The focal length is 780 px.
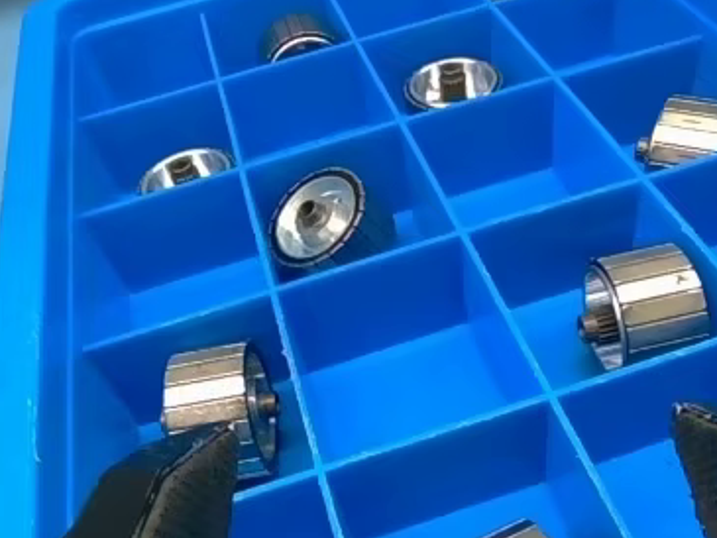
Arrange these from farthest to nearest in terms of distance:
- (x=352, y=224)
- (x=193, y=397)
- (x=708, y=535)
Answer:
(x=352, y=224), (x=193, y=397), (x=708, y=535)

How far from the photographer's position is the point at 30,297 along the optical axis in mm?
180

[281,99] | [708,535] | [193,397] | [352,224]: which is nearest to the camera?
[708,535]

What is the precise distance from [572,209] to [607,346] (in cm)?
3.8

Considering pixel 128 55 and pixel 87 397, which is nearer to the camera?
pixel 87 397

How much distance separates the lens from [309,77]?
0.28 m

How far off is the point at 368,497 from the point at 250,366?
47mm

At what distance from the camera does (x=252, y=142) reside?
287 mm

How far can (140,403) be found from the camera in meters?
0.21

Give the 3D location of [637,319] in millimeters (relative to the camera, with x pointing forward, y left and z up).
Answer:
(179, -66, -12)

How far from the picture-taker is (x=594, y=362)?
0.21 m

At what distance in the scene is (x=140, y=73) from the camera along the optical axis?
12.29 inches

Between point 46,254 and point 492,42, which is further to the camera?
point 492,42

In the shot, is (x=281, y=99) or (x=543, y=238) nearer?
(x=543, y=238)

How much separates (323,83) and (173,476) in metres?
0.22

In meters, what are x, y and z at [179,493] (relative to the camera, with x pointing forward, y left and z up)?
(0.082, 0.019, -0.024)

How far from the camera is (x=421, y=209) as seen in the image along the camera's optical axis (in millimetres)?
243

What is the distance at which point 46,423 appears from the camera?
15.7cm

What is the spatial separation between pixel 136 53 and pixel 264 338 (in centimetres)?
15.8

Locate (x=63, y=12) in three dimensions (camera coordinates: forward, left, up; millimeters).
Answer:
(295, 109, 95)

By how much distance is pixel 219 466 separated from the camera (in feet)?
0.32

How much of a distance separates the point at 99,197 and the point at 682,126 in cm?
18.3

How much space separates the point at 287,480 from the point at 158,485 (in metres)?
0.08
